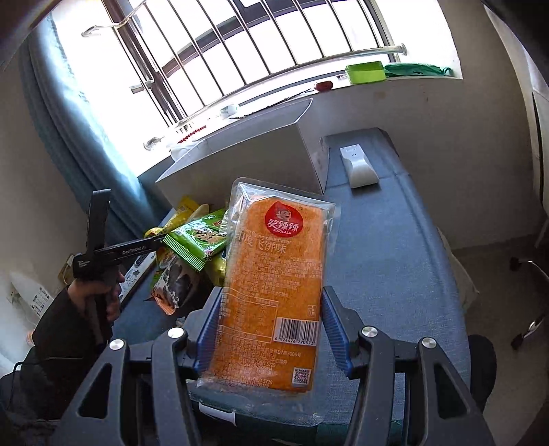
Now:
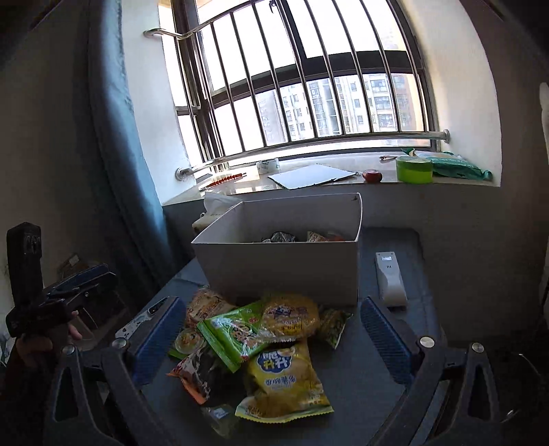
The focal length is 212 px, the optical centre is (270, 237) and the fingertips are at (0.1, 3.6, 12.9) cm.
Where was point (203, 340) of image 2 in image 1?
[171, 253]
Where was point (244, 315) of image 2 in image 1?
[208, 220]
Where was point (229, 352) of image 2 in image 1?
[193, 252]
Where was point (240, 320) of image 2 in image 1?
[204, 224]
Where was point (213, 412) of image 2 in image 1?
[186, 321]
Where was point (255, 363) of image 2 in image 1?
[220, 258]
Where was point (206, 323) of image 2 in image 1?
[171, 234]
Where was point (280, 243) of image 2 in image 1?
[230, 147]
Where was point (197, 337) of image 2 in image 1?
[167, 254]
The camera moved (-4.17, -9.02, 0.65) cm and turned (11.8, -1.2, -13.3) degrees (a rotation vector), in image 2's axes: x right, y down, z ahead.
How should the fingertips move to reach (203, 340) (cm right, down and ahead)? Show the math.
Match in image 1: (171, 253)
Lens distortion: too large to triangulate
Depth ~ 25.4 cm
Right of the camera ~ -9.2 cm
Down from the camera ~ 14.1 cm
From the fingertips = (right, down, depth) - fingertips = (-9.2, 14.1, 25.4) - (0.1, 3.6, 12.9) = (-9.3, 10.5, 12.5) cm
Between the fingers? no
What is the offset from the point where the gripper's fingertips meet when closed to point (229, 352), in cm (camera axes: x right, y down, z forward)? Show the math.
Match in image 1: (193, 252)
Lens distortion: too large to triangulate
Depth ~ 21.2 cm
Right of the camera ~ -4.8 cm
Down from the camera ~ 13.1 cm
From the fingertips = (right, down, depth) - fingertips = (-4.8, 13.1, 21.2) - (0.1, 3.6, 12.9) = (-4.9, 9.5, 8.3) cm
Between the fingers? no
